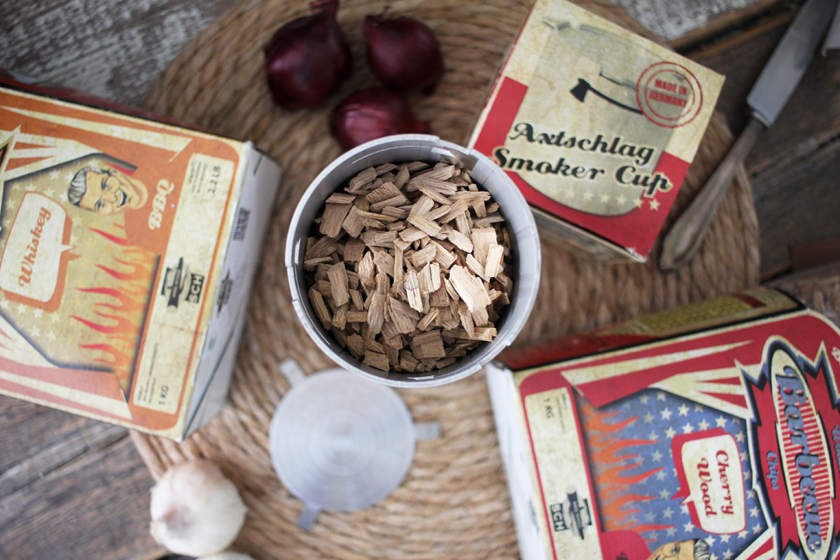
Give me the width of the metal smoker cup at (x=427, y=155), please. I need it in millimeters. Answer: About 95 millimeters.
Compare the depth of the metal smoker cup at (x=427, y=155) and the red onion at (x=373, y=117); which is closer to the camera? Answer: The metal smoker cup.
